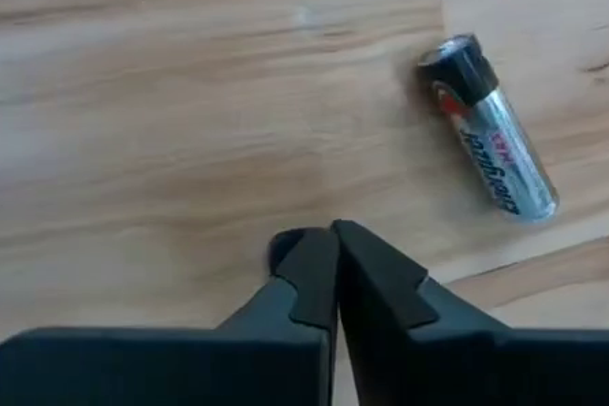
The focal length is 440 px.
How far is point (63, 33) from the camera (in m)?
0.086
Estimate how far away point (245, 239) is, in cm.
10.3
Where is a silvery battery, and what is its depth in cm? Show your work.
Location: (488, 144)
Endpoints: (441, 42), (533, 221)
Apparent size = √((533 − 441)² + (221 − 42)²) = 201 px
Real size ≈ 5.1 cm
Distance from the camera = focal length × real size ÷ apparent size = 440 × 5.1 ÷ 201 = 11.2 cm
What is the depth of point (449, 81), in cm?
10.2
